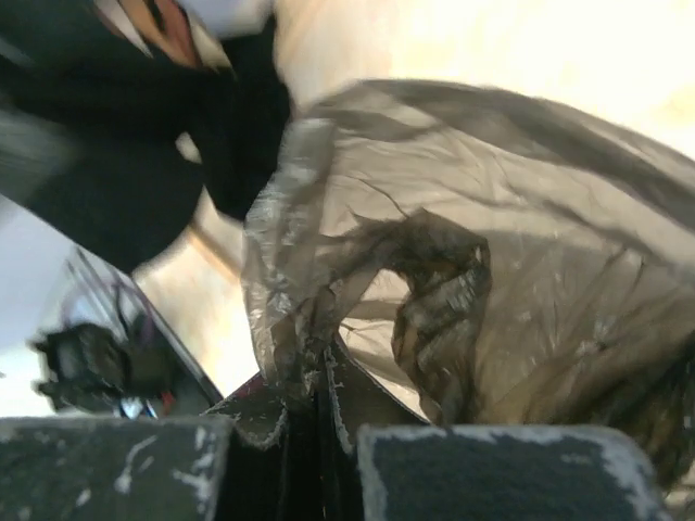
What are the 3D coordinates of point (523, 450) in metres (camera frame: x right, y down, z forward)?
(0.012, 0.013, 0.033)

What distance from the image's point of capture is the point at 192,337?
1.849ft

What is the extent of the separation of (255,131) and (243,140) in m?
0.017

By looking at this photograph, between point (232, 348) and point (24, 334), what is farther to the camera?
point (24, 334)

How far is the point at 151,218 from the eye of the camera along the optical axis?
38.9 centimetres

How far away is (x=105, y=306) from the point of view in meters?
0.661

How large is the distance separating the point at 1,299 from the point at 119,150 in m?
0.492

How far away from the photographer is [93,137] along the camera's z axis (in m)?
0.362

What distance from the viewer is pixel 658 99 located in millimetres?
355

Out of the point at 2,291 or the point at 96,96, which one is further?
the point at 2,291

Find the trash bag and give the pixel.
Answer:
(519, 272)

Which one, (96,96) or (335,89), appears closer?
(96,96)

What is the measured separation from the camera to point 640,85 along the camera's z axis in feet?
1.192

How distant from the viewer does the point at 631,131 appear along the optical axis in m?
0.360

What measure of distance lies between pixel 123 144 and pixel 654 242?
1.317 ft

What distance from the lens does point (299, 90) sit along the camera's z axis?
55.0 cm

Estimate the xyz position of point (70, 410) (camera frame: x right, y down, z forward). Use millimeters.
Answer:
(-283, 153, 462)

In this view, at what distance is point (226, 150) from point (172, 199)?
5.97 inches
